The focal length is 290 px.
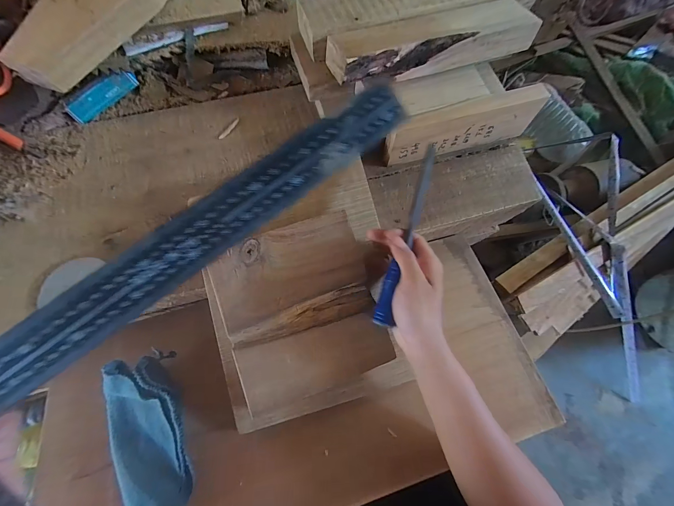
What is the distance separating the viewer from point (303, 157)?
239 mm

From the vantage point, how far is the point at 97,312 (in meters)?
0.209

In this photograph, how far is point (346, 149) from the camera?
248 millimetres

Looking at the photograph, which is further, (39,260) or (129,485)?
(39,260)

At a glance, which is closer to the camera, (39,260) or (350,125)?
(350,125)

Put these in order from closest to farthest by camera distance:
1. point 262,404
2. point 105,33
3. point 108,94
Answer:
1. point 262,404
2. point 105,33
3. point 108,94

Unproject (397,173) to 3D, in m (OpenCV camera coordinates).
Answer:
(0.092, -0.121, 0.441)

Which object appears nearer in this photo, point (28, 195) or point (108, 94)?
point (28, 195)

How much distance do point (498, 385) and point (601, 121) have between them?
138.9 cm

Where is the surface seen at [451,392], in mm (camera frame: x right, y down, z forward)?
(114, 139, 288)

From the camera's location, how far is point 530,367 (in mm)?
398

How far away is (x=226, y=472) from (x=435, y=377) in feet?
0.874

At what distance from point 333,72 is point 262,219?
287mm

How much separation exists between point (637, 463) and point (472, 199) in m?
1.173

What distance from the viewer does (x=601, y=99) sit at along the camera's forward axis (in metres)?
1.220

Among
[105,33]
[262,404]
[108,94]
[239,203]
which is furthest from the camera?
[108,94]

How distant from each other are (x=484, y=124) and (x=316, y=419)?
469mm

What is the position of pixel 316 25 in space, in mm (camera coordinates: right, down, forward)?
(-27, -305, 386)

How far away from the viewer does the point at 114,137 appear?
44.4 cm

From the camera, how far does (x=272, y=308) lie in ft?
1.084

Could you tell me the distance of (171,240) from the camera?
0.716 feet

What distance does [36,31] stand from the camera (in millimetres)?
358

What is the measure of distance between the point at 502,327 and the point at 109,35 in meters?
0.671
